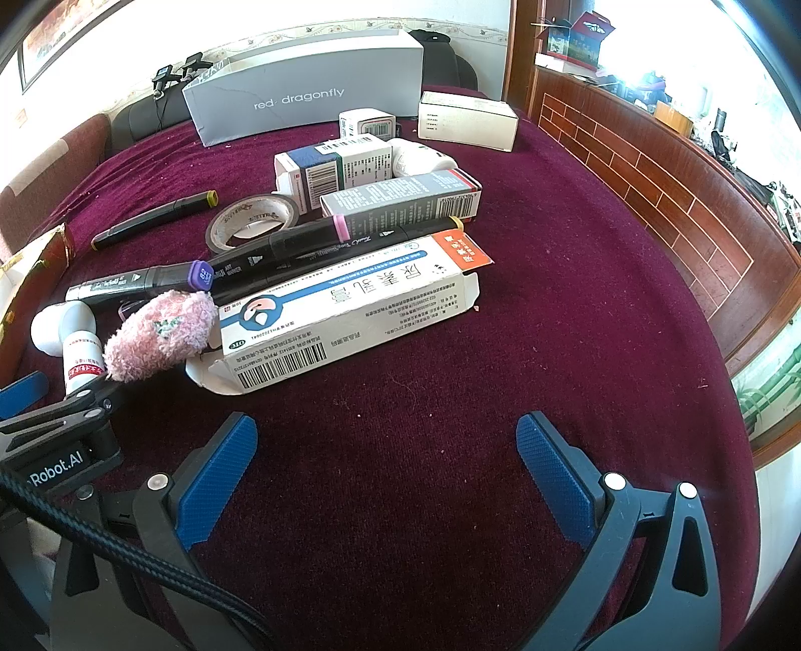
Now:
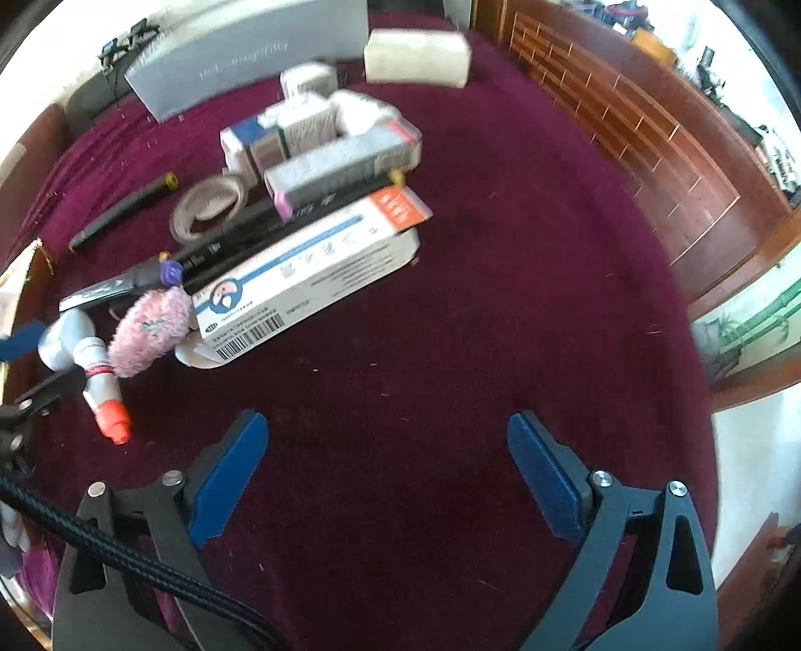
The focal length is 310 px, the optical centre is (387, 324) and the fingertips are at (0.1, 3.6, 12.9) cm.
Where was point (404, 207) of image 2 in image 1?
[468, 249]
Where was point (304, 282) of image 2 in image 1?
[358, 310]
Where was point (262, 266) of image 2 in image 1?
[309, 287]
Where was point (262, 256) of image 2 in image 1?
[310, 277]
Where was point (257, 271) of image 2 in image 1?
[302, 291]
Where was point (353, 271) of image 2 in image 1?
[413, 308]
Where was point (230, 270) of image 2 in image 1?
[270, 287]
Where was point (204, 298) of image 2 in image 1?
[234, 312]
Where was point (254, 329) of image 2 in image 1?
[289, 357]
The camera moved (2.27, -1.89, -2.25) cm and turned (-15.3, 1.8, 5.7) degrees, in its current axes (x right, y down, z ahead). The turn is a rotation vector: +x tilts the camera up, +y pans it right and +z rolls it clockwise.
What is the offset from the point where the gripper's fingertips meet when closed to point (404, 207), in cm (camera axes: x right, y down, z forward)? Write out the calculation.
Match in image 1: (468, 249)
Lens distortion: small
With the camera's turn undone = (468, 249) rotated by (15.3, -1.8, -5.7) degrees = (453, 146)
Disparity in y = 146 - 207 = -61 px
Pixels from centre = 146 - 324 = -178 px
Depth = (focal length · move down - pixels from centre · move ahead) / disparity = (310 · (-1.89) - (-178) · (-2.25)) / (-61) = (-585.9 - 400.5) / (-61) = -986.4 / (-61) = 16.2 cm
Right of the camera ≈ 0.9 cm
Down from the camera ≈ -6.5 cm
Offset = (right, down, depth) - fingertips = (0.9, -6.5, 16.2) - (0.1, 3.6, 12.9) = (0.8, -10.1, 3.3) cm
Between the fingers? no
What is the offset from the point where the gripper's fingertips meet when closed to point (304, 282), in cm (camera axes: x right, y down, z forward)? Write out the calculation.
Match in image 1: (358, 310)
Lens distortion: small
With the camera's turn undone = (358, 310) rotated by (15.3, -1.8, -5.7) degrees = (341, 228)
Disparity in y = 228 - 282 = -54 px
Pixels from centre = 228 - 324 = -96 px
Depth = (focal length · move down - pixels from centre · move ahead) / disparity = (310 · (-1.89) - (-96) · (-2.25)) / (-54) = (-585.9 - 216) / (-54) = -801.9 / (-54) = 14.8 cm
Right of the camera = (x - centre x) · depth / focal length = (304 - 387) · 14.8 / 310 = -4.0 cm
Down from the camera = (y - centre y) · depth / focal length = (282 - 324) · 14.8 / 310 = -2.0 cm
Offset = (right, down, depth) - fingertips = (-4.0, -2.0, 14.8) - (0.1, 3.6, 12.9) = (-4.1, -5.6, 1.9) cm
Between the fingers? no
